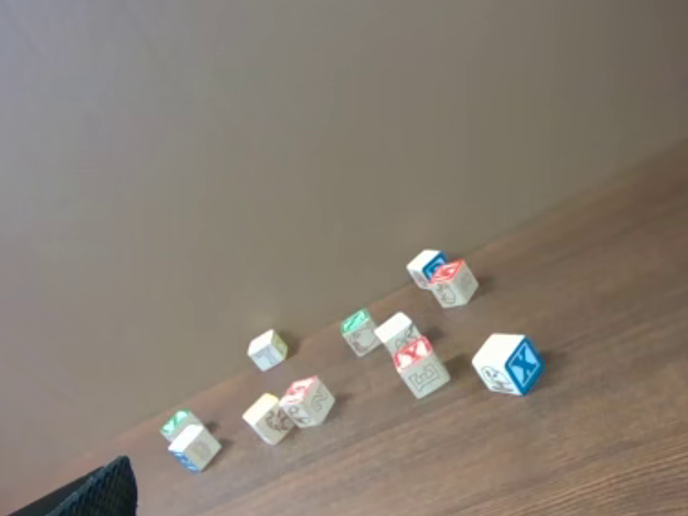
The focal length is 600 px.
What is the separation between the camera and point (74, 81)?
629 mm

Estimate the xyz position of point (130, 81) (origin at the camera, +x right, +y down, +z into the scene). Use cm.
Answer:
(-20.6, -17.3, 62.2)

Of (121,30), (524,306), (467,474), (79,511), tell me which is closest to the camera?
(79,511)

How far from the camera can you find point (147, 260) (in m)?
0.704

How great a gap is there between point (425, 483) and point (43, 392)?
608 millimetres

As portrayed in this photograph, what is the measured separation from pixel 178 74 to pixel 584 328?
0.453 metres

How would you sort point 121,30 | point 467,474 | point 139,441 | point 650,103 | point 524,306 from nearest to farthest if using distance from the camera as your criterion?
point 467,474 → point 524,306 → point 650,103 → point 121,30 → point 139,441

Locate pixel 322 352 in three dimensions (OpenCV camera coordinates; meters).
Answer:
(-0.020, 0.102, 0.644)

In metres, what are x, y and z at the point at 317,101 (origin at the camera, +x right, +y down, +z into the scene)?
(-0.024, -0.155, 0.604)

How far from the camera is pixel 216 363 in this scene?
75.0 centimetres

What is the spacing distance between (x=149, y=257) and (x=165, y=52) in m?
0.225

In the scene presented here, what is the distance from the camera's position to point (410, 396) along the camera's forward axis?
18.51 inches

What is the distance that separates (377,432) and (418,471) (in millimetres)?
70

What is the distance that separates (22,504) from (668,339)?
2.652ft

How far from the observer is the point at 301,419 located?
1.741 feet

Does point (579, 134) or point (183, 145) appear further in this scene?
point (183, 145)

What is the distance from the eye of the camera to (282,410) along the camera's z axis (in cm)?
53.9

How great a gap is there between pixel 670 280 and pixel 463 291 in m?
0.196

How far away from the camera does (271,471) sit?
504 millimetres

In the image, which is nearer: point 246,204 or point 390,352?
point 390,352

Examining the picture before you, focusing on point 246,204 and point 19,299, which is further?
point 19,299

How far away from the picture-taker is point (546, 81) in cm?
56.5

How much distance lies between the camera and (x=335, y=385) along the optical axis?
0.562 m
